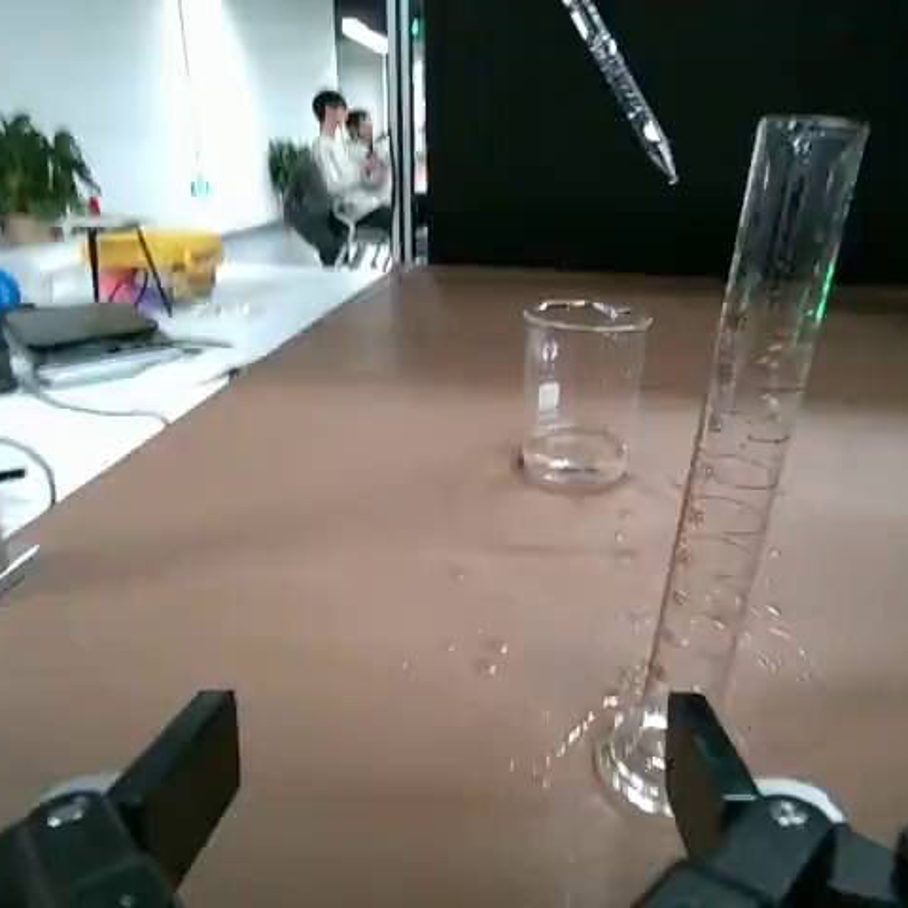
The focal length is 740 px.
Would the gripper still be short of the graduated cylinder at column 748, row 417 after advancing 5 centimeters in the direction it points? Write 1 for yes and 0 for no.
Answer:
1
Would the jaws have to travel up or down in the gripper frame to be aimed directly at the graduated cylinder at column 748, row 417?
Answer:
Up.
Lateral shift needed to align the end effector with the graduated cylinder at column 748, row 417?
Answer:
8.1 centimeters to the right.
